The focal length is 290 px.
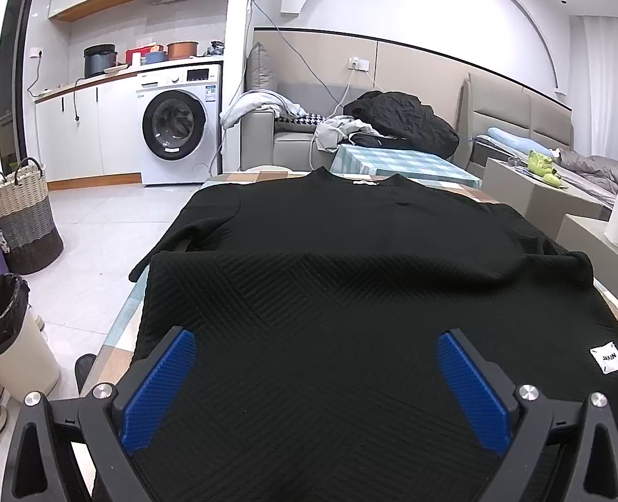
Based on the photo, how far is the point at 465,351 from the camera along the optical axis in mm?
91

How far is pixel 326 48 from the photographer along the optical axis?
244.8 centimetres

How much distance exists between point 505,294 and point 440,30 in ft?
11.175

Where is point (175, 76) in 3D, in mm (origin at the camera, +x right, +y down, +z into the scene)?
(-1008, -1300, 1741)

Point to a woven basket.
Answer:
[26,218]

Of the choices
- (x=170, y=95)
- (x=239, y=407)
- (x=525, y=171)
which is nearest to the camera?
(x=239, y=407)

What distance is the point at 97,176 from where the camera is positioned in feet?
6.997

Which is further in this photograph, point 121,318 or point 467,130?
point 467,130

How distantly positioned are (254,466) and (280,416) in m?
0.044

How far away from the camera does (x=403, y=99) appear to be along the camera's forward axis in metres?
2.109

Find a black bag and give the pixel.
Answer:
[7,326]

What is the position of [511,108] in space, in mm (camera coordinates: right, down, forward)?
(2459, -1737, 2598)

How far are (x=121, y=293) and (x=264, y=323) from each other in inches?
44.09

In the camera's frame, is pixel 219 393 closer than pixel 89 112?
Yes

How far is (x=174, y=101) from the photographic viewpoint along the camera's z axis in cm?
180.7

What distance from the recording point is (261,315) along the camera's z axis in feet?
0.847

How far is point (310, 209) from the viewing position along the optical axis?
46.4 centimetres

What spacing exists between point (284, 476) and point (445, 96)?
3607mm

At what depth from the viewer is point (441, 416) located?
17.7 cm
